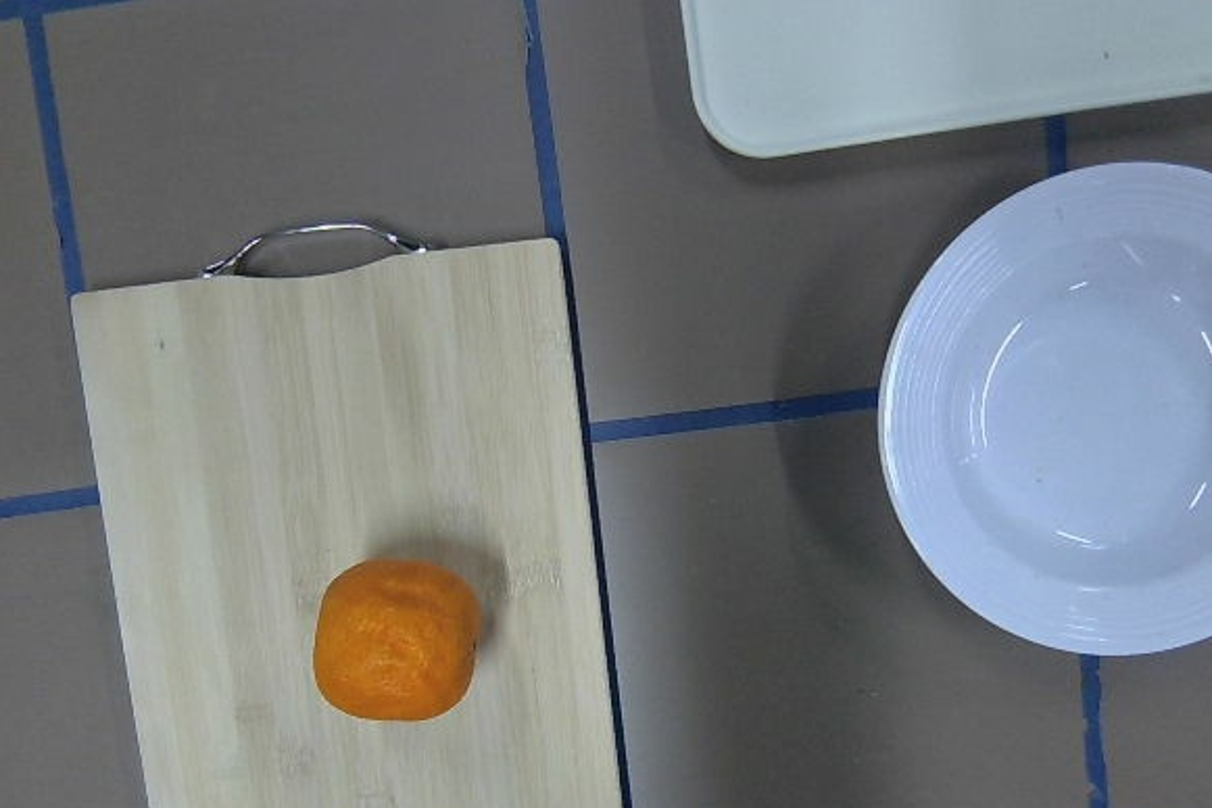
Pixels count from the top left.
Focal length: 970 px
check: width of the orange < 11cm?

Yep

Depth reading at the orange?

Looks like 41.6cm.

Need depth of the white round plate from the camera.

Approximately 46.4cm.

